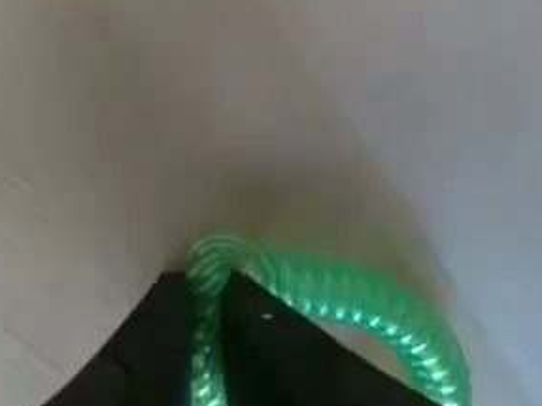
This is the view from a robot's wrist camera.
[request] I need to know if the surface at (367, 95) is closer than 20 cm to the camera.
[reply] yes
[request] what depth is the surface at (33, 304) at
[reply] about 10.9 cm
[request] If you measured straight from the surface at (203, 6) to the surface at (129, 286) with a ruler, what would you get?
[reply] about 5.0 cm
